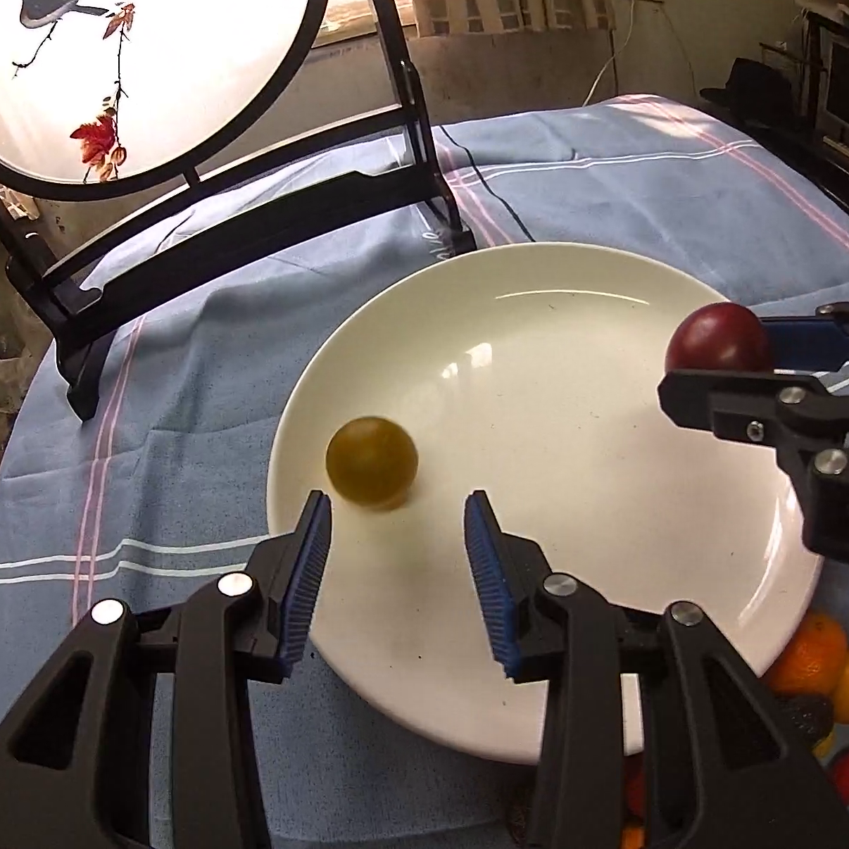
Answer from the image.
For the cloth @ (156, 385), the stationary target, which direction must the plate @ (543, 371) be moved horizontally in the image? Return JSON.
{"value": "left"}
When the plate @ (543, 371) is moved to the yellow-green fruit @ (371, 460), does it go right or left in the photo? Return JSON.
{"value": "left"}
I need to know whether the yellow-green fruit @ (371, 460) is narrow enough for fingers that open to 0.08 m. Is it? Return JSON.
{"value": true}
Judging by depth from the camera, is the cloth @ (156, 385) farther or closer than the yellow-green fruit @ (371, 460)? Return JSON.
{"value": "farther"}
